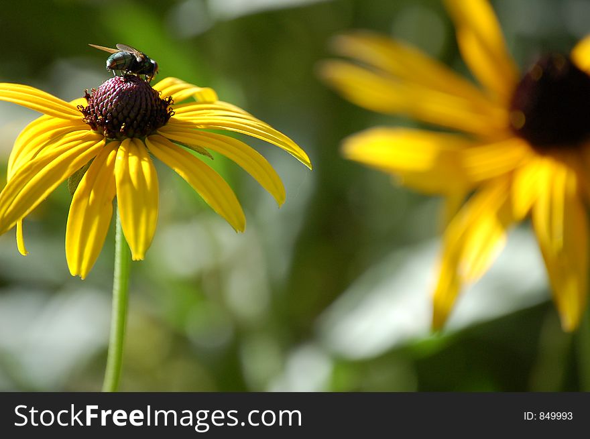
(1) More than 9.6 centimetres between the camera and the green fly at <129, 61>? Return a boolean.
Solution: true
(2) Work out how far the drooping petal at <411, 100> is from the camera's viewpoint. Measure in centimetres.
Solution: 21.9
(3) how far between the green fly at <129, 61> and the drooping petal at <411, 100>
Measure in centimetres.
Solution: 7.5
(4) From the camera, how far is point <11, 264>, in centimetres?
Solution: 27.7
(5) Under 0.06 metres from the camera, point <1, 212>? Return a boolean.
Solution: false
